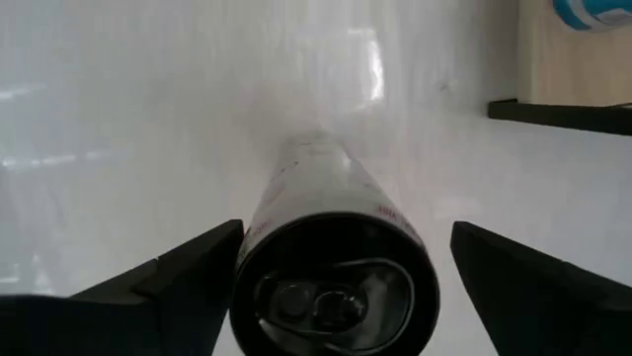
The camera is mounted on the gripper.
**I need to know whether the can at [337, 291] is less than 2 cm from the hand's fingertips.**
no

